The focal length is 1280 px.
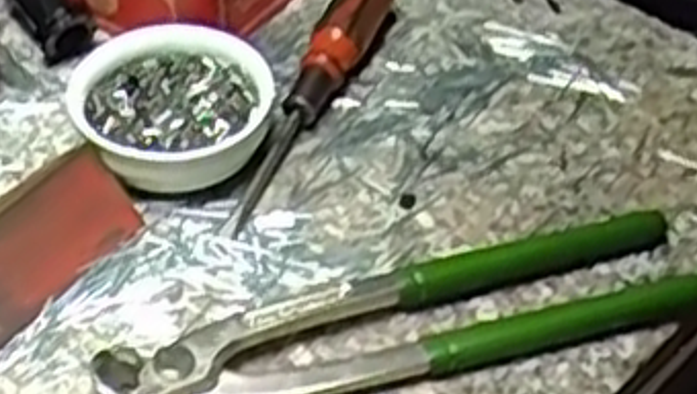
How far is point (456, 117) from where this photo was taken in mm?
497

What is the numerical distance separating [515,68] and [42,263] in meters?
0.210

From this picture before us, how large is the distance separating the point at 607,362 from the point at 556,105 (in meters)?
0.128

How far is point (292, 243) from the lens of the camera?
44.8 cm

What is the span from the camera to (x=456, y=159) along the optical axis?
48.5 cm

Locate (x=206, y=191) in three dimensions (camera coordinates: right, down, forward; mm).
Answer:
(-51, -2, 461)

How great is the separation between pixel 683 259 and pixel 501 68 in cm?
11.9

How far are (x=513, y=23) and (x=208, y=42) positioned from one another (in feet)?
0.448

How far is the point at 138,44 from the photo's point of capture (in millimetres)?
487

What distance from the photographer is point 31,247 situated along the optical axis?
42.2 centimetres

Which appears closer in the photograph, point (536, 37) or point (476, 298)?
point (476, 298)

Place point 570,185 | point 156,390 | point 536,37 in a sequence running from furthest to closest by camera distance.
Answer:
point 536,37 → point 570,185 → point 156,390

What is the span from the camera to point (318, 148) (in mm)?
484

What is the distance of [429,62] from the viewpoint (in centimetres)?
52.4

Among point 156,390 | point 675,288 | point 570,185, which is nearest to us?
point 156,390

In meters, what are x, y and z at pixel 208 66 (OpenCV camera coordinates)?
(-0.053, -0.049, 0.488)

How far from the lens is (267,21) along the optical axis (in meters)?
0.546

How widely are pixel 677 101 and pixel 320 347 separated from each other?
0.615 ft

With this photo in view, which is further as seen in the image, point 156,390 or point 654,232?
point 654,232

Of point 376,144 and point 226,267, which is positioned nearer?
point 226,267

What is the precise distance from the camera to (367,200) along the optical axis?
465 mm

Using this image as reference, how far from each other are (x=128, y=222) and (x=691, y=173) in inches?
8.13

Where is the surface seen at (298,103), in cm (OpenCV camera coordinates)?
(-1.9, -3.5, 48.4)
